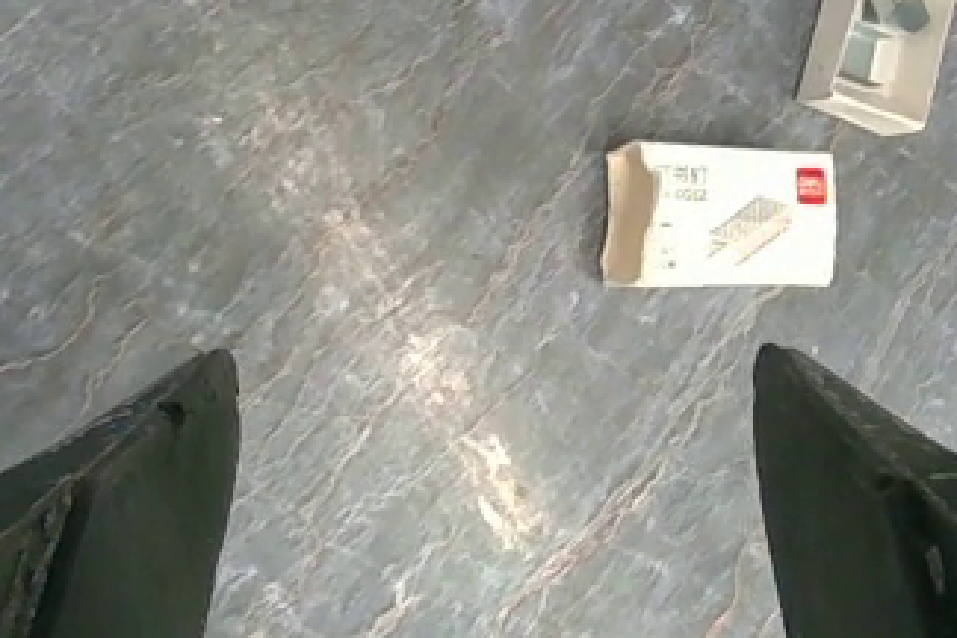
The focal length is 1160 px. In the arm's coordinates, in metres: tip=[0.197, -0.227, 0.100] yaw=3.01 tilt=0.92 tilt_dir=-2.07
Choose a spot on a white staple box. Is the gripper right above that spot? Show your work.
White staple box: at (719, 217)
Spot straight below the gripper: (301, 318)
Offset right in the picture ≈ 0.088 m
Offset up in the picture ≈ 0.020 m
Picture right, in the arm's axes = (cos(yaw), sin(yaw)) = (cos(3.01), sin(3.01)) = (-0.991, 0.131)
Picture up, in the arm's axes = (-sin(yaw), cos(yaw)) = (-0.131, -0.991)
Move = offset right × picture right + offset up × picture up = 0.088 × (-0.991, 0.131) + 0.020 × (-0.131, -0.991) = (-0.090, -0.008) m
Target = tip + move = (0.197, -0.227) + (-0.090, -0.008) = (0.107, -0.235) m
Distance to move = √((-0.090)² + (-0.008)²) = 0.090 m
Lined up (within 0.02 m)? 0.090 ≥ 0.02, so no
